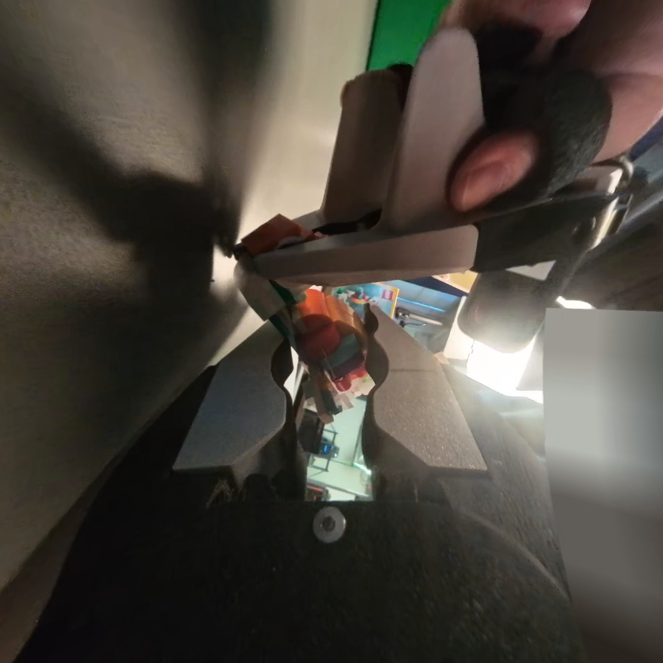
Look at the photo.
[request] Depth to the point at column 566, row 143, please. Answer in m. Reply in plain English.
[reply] The range from the camera to the point at column 566, row 143 is 0.07 metres.
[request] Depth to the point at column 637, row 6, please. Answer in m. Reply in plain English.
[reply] The range from the camera to the point at column 637, row 6 is 0.07 metres.
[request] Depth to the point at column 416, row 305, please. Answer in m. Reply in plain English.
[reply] The range from the camera to the point at column 416, row 305 is 1.06 metres.
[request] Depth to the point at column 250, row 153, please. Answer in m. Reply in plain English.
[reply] The range from the camera to the point at column 250, row 153 is 0.09 metres.
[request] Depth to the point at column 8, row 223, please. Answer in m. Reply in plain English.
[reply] The range from the camera to the point at column 8, row 223 is 0.03 metres.
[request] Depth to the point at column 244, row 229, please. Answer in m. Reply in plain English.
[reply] The range from the camera to the point at column 244, row 229 is 0.10 metres.
